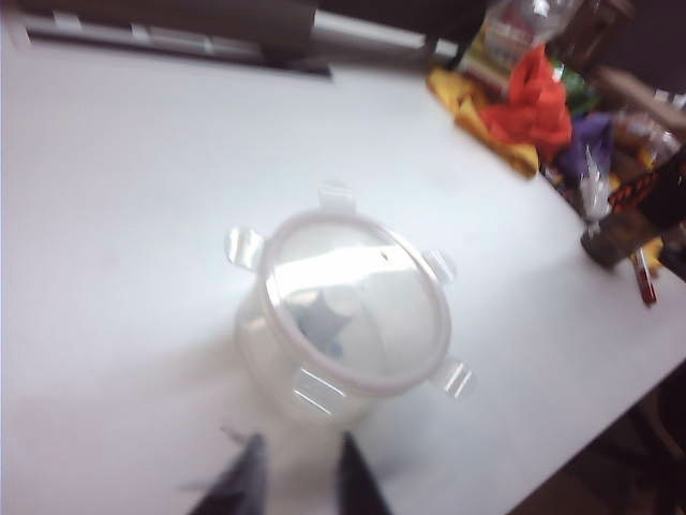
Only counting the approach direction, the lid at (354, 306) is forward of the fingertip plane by 0.25 meters.
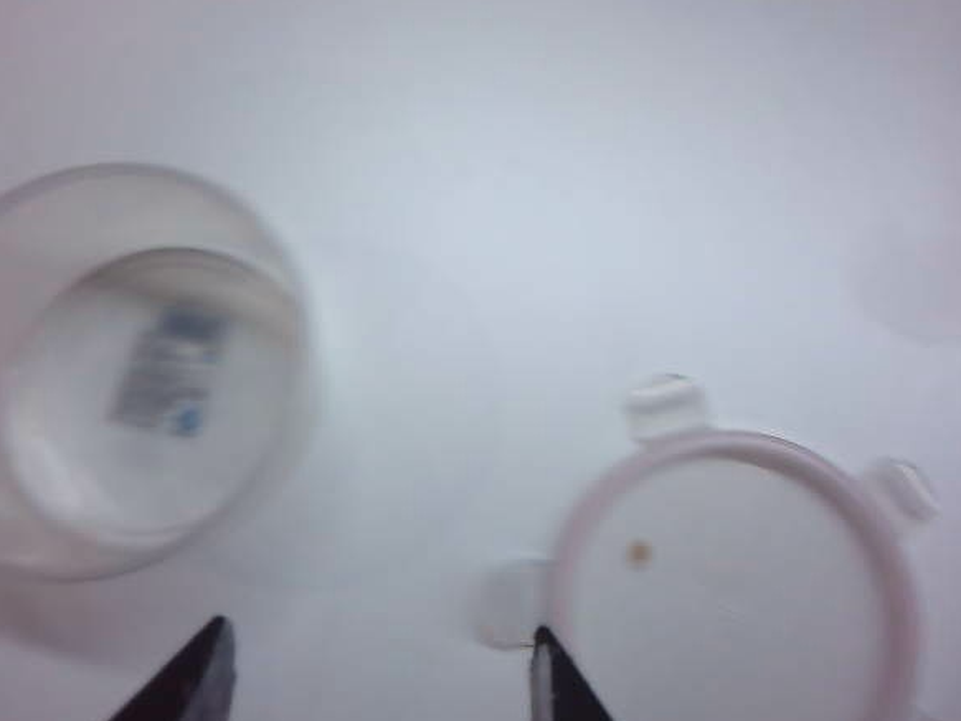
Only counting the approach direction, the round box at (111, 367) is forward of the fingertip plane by 0.22 meters.
